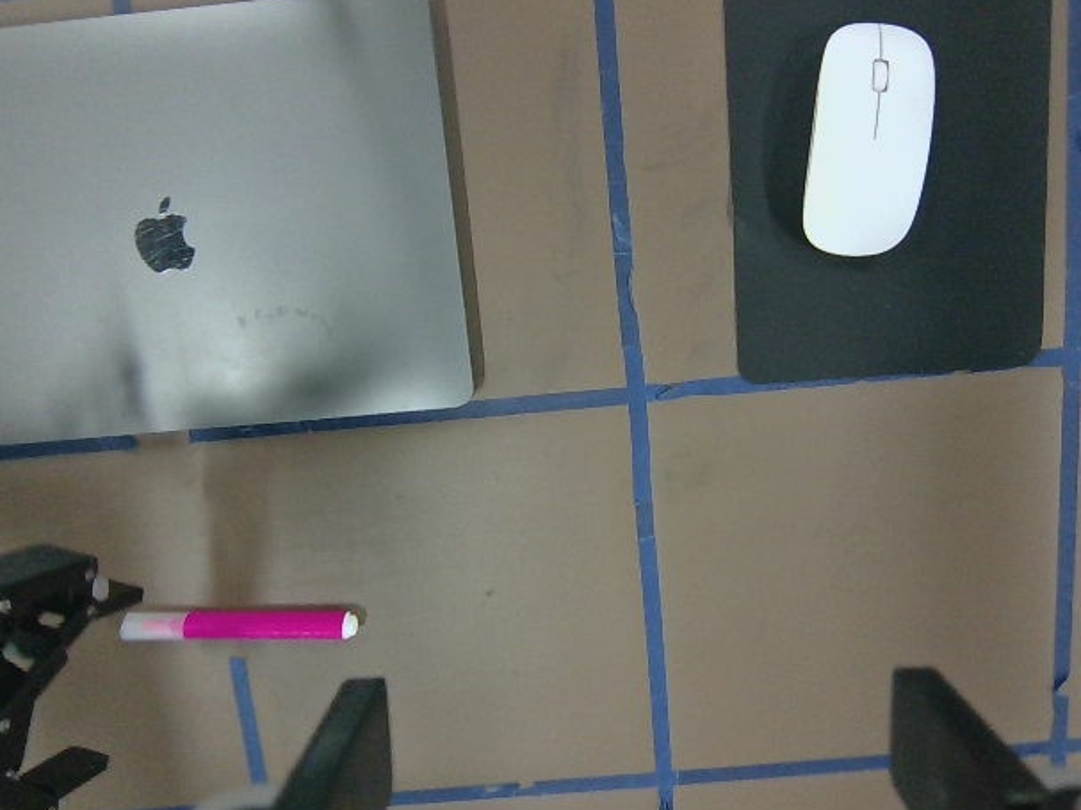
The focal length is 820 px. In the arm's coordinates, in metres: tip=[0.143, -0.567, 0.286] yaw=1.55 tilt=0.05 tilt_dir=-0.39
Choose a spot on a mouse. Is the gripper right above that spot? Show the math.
Mouse: pixel (873, 125)
Going straight down, the gripper lands at: (607, 424)
Error right in the picture ≈ 0.130 m
Error up in the picture ≈ 0.152 m
Picture right, in the arm's axes = (cos(yaw), sin(yaw)) = (cos(1.55), sin(1.55)) = (0.021, 1.000)
Picture up, in the arm's axes = (-sin(yaw), cos(yaw)) = (-1.000, 0.021)
Move = error right × picture right + error up × picture up = 0.130 × (0.021, 1.000) + 0.152 × (-1.000, 0.021) = (-0.149, 0.133) m
Goal = tip + move = (0.143, -0.567) + (-0.149, 0.133) = (-0.006, -0.434) m
Length of the move = √((-0.149)² + 0.133²) = 0.200 m
Lined up (within 0.02 m)? 0.200 ≥ 0.02, so no
